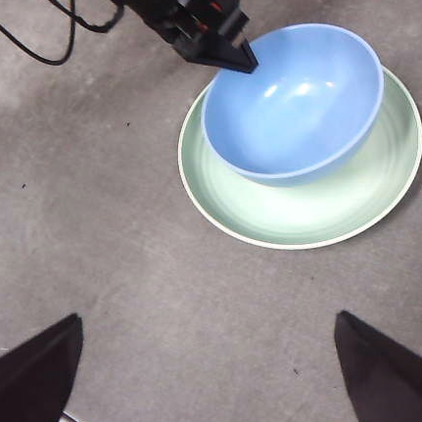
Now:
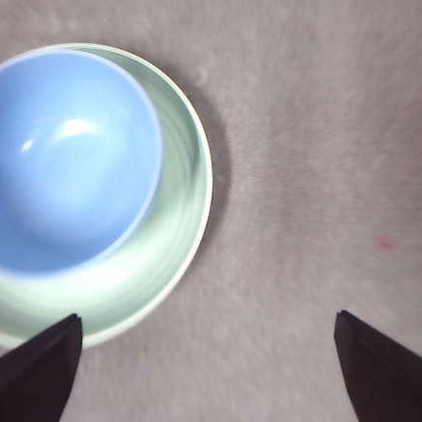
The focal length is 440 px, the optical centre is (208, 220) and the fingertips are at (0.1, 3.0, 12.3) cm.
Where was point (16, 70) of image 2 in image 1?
[295, 33]
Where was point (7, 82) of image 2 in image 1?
[283, 40]
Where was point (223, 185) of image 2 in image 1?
[418, 182]
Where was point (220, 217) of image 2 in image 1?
[407, 205]
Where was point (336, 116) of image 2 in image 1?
out of view
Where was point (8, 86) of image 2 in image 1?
[282, 43]
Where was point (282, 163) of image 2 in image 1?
out of view
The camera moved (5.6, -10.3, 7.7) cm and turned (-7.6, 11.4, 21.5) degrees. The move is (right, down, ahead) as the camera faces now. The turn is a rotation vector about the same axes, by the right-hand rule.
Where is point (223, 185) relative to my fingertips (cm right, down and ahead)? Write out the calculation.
Same point in image 1: (418, 182)
Lens distortion: small
Corrected for the turn = (418, 182) rotated by (7.6, -11.4, -21.5) degrees = (288, 71)
Parallax in y = 71 - 185 = -114 px
Pixels from centre = 71 - 220 = -149 px
Depth = (focal length × move down - pixels from centre × move ahead) / parallax = (440 × (-10.3) - (-149) × 7.7) / (-114) = (-4532 - (-1147.3)) / (-114) = -3384.7 / (-114) = 29.7 cm
Right of the camera = (x - centre x) × depth / focal length = (223 - 208) × 29.7 / 440 = 1.0 cm
Down from the camera = (y - centre y) × depth / focal length = (185 - 220) × 29.7 / 440 = -2.4 cm
Offset = (right, down, depth) - fingertips = (1.0, -2.4, 29.7) - (0.1, 3.0, 12.3) = (0.9, -5.4, 17.4) cm
Would closing now pinch that exact spot? no
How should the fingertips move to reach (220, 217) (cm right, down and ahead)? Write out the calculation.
Same point in image 1: (407, 205)
Lens distortion: small
Corrected for the turn = (407, 205) rotated by (7.6, -11.4, -21.5) degrees = (285, 96)
Parallax in y = 96 - 217 = -121 px
Pixels from centre = 96 - 220 = -124 px
Depth = (focal length × move down - pixels from centre × move ahead) / parallax = (440 × (-10.3) - (-124) × 7.7) / (-121) = (-4532 - (-954.8)) / (-121) = -3577.2 / (-121) = 29.6 cm
Right of the camera = (x - centre x) × depth / focal length = (220 - 208) × 29.6 / 440 = 0.8 cm
Down from the camera = (y - centre y) × depth / focal length = (217 - 220) × 29.6 / 440 = -0.2 cm
Offset = (right, down, depth) - fingertips = (0.8, -0.2, 29.6) - (0.1, 3.0, 12.3) = (0.7, -3.2, 17.3) cm
Would closing now pinch that exact spot? no
